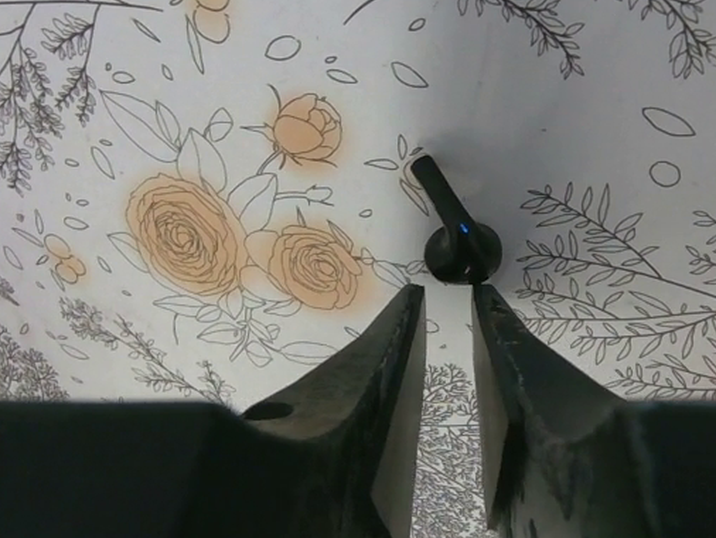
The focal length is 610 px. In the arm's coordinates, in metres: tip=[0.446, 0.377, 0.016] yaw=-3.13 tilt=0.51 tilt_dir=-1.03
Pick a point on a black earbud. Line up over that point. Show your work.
Black earbud: pixel (464, 251)
Going straight down, the gripper lands at: (453, 289)
Error right in the picture ~ 0.003 m
Error up in the picture ~ 0.012 m
Picture right, in the arm's axes = (cos(yaw), sin(yaw)) = (cos(-3.13), sin(-3.13)) = (-1.000, -0.012)
Picture up, in the arm's axes = (-sin(yaw), cos(yaw)) = (0.012, -1.000)
Move = error right * picture right + error up * picture up = 0.003 * (-1.000, -0.012) + 0.012 * (0.012, -1.000) = (-0.003, -0.012) m
Target = tip + move = (0.446, 0.377) + (-0.003, -0.012) = (0.443, 0.365) m
Length of the move = sqrt((-0.003)**2 + (-0.012)**2) = 0.012 m
Lined up before the move (within 0.02 m)? 0.012 < 0.02, so yes
